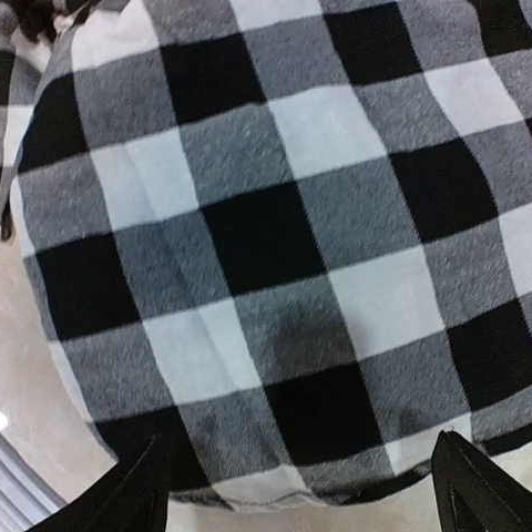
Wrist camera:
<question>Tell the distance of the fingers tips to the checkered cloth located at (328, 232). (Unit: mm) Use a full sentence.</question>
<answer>The gap between the jaw tips and the checkered cloth is about 89 mm.</answer>
